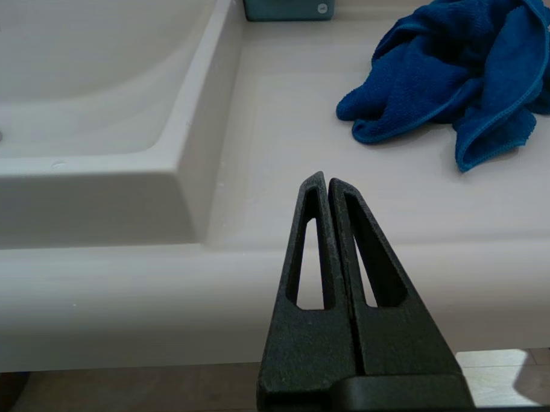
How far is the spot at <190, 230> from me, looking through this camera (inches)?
8.7 inches
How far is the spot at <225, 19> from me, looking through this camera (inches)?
15.0 inches
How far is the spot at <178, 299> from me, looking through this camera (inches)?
8.2 inches
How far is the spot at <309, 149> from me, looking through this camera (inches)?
11.9 inches
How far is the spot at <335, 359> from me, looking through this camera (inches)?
2.8 inches
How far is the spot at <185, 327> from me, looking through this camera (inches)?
8.3 inches
